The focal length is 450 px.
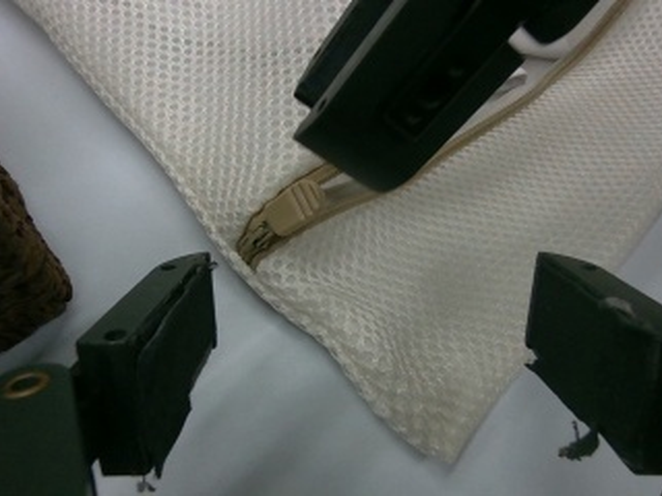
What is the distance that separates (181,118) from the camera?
0.156m

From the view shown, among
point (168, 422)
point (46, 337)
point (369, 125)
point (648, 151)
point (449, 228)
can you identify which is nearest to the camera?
point (168, 422)

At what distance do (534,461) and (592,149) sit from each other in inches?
4.81

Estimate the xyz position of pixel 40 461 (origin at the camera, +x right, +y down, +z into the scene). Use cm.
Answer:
(-2.8, 2.1, 4.4)

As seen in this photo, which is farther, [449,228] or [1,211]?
[449,228]

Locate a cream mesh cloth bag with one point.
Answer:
(476, 269)

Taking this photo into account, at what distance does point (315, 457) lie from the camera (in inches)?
4.19

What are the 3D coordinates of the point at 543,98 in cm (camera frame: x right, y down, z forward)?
(8.7, -6.2, 18.2)

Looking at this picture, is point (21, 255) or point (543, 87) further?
point (543, 87)

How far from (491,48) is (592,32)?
0.165 meters

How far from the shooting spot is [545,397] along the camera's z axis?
10.9 centimetres

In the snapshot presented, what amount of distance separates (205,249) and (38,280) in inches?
1.69

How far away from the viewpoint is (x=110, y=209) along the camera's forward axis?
5.40 inches

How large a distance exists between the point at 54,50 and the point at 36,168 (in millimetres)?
62

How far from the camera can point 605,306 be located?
72mm

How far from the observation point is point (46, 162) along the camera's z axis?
0.476 ft

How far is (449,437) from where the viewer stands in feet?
0.359

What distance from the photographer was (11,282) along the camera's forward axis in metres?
0.093
